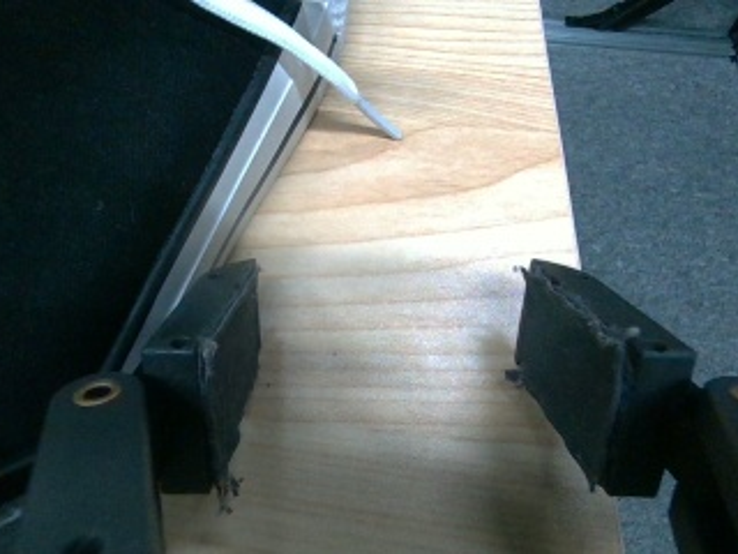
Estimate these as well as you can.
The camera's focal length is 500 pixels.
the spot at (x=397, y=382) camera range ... 0.112 m
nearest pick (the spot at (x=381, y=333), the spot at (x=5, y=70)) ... the spot at (x=5, y=70)
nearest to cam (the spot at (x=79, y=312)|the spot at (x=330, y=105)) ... the spot at (x=79, y=312)
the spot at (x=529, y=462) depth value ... 0.106 m
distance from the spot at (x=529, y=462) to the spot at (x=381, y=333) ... 0.041 m
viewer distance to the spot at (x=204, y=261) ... 0.092 m
